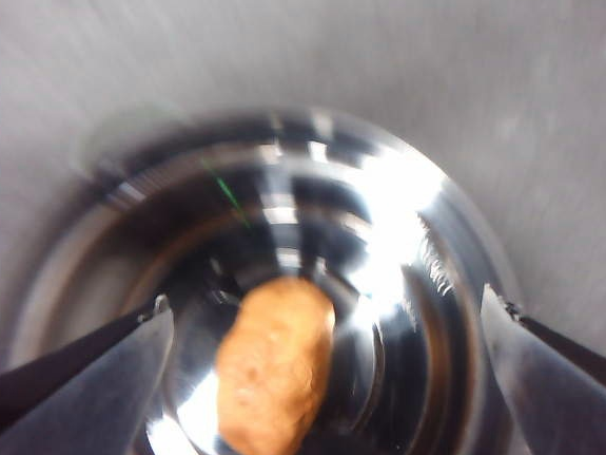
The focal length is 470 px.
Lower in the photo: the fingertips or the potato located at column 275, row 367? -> the potato located at column 275, row 367
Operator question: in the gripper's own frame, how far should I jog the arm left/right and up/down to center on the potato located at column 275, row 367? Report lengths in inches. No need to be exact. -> 1 left; 3 down
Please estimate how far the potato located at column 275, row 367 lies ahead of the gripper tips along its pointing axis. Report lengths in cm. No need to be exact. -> 8
